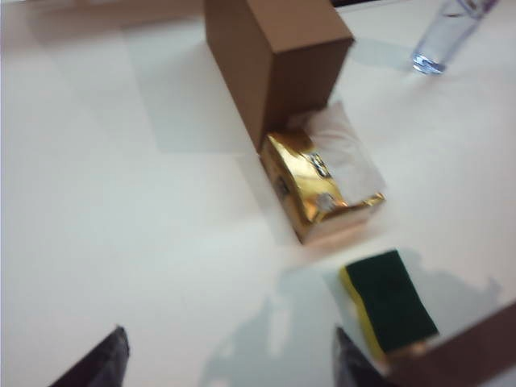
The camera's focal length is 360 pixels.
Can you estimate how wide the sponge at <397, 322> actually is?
roughly 7.0 centimeters
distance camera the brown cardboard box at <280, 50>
That's 35.3 centimeters.
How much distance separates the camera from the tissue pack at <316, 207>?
The tissue pack at <316, 207> sits about 40.8 centimeters away.
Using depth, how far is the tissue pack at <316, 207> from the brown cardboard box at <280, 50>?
They're about 16.9 centimeters apart.
